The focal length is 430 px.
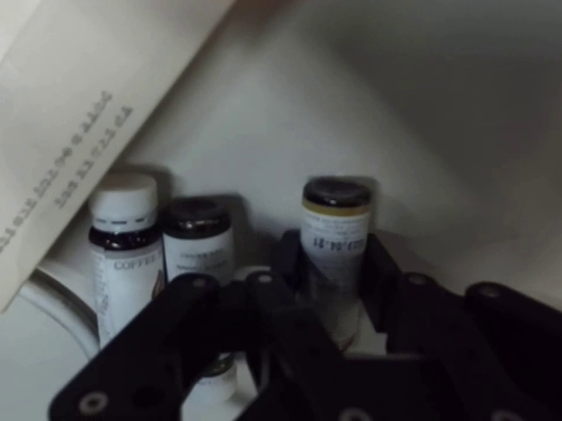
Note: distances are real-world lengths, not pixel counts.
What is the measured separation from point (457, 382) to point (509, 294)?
5.2cm

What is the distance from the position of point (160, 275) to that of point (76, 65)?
7.1 centimetres

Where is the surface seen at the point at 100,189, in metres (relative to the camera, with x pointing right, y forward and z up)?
(-0.056, 0.129, 0.006)

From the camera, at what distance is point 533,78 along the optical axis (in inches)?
6.53

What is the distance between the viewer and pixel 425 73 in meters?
0.156

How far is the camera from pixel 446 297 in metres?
0.121

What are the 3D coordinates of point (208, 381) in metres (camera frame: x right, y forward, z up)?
(-0.027, 0.160, -0.065)

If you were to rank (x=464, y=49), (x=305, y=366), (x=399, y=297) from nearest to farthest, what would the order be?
(x=305, y=366)
(x=399, y=297)
(x=464, y=49)

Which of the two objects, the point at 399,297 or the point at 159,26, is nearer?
the point at 159,26

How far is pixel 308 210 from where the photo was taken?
150 millimetres

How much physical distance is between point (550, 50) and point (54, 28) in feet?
0.541

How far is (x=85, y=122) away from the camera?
0.109 m

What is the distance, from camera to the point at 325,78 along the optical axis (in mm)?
148

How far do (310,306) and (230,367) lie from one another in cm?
3.9

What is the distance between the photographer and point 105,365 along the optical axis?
3.44 inches

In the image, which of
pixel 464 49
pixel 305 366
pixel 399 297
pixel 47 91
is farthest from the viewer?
pixel 464 49

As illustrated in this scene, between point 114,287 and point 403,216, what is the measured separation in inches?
4.47

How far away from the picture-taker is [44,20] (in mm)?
99

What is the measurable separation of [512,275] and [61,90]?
0.647ft

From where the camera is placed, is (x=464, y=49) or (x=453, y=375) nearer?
(x=453, y=375)

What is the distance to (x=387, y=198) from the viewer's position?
17.2 centimetres

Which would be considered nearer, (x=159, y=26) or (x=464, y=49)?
(x=159, y=26)

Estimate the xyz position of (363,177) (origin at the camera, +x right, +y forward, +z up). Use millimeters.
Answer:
(31, 166, 13)
